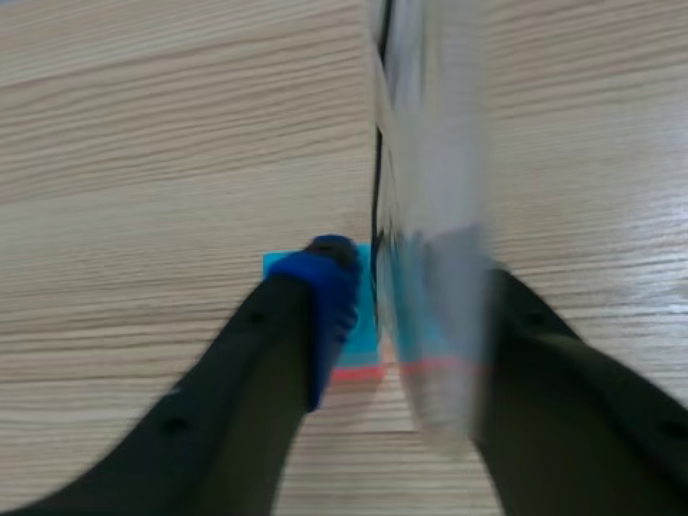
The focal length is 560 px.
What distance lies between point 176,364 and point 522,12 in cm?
20.1

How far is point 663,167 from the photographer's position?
0.189 meters

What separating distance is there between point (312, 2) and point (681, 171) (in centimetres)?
18.2

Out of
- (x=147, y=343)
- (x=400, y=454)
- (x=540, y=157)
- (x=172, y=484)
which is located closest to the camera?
(x=172, y=484)

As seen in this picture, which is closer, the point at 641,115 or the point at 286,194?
the point at 641,115

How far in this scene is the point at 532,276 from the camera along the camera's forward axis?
7.41 inches

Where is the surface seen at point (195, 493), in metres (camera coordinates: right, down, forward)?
(-0.019, 0.030, 0.072)

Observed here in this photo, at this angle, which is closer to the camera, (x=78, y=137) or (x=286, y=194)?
(x=286, y=194)

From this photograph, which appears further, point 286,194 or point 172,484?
point 286,194

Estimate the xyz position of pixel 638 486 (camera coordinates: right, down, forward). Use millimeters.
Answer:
(40, 31, 77)

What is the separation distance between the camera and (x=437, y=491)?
17.3 cm

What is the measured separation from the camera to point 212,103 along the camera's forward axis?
26.4 centimetres

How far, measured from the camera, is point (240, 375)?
9.7 cm

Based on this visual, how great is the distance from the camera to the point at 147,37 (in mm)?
299

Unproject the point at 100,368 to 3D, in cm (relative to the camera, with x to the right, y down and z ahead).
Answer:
(-9.9, 4.5, 22.7)

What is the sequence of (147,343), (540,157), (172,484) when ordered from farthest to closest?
(147,343)
(540,157)
(172,484)

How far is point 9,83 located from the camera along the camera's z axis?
0.323 metres

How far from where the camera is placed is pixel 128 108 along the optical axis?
281 mm

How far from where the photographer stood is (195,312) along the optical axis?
22.3 centimetres

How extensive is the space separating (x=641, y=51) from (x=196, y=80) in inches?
7.76

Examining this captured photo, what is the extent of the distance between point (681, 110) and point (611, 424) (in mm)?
156

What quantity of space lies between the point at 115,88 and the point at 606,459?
0.287 meters

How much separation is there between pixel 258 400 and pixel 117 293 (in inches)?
6.35
